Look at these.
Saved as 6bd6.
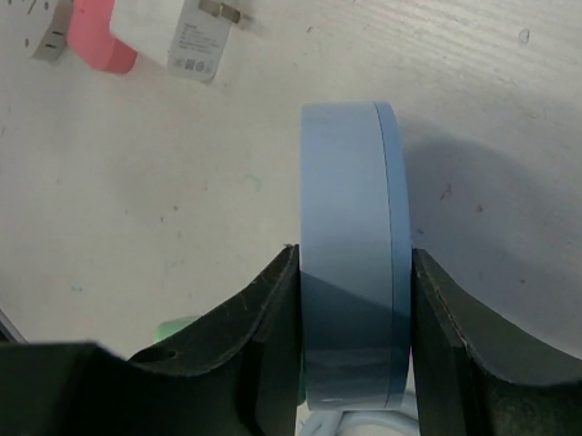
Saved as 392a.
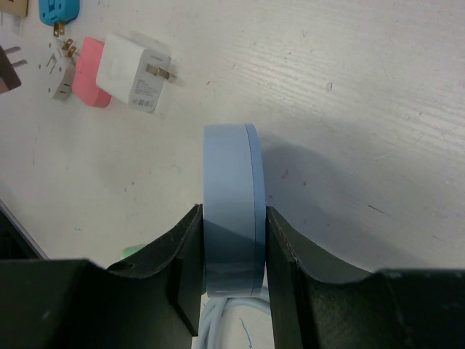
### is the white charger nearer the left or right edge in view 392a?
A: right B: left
B

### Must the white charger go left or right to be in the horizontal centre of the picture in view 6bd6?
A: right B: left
A

